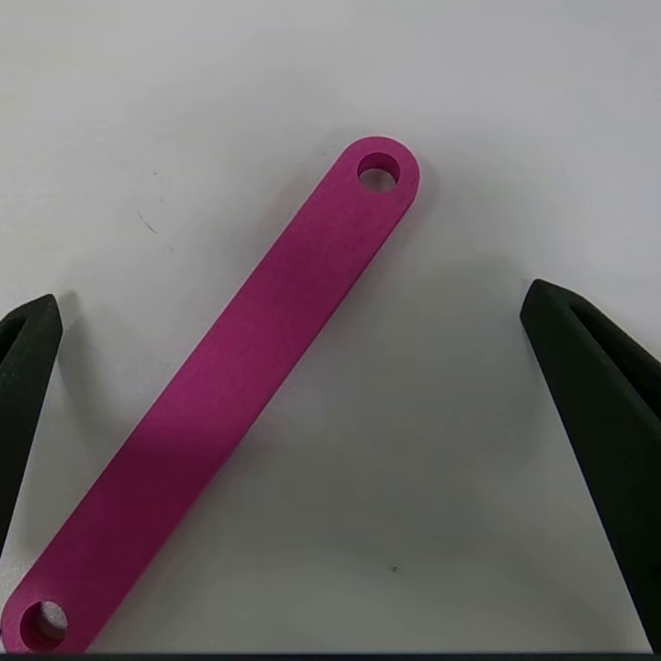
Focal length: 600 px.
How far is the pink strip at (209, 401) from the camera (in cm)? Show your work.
Actual span ≈ 1.7 cm
Endpoints: (175, 375), (247, 429)
Apparent span = √((247 - 175)² + (429 - 375)²) = 90 px
Distance = focal length · actual span / apparent span = 600 · 1.7 / 90 = 11.3 cm
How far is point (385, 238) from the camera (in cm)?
12.1
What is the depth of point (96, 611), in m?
0.11
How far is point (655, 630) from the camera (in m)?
0.08
